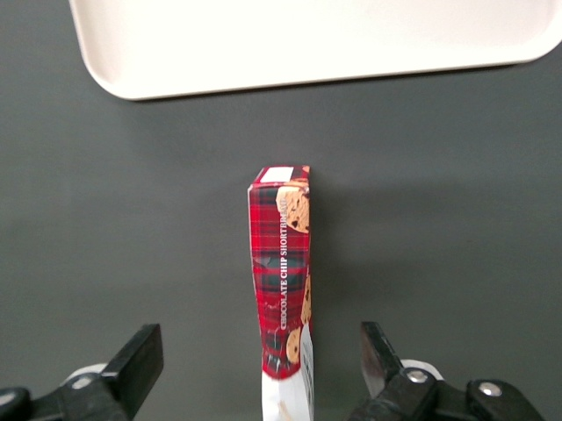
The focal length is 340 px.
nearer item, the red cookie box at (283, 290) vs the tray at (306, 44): red cookie box
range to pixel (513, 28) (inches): 10.3
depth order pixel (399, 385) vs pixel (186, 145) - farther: pixel (186, 145)
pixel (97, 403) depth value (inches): 3.5
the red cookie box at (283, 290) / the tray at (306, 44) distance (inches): 7.5
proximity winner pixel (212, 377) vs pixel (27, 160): pixel (27, 160)
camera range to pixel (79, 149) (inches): 11.4
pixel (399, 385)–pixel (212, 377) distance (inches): 11.6
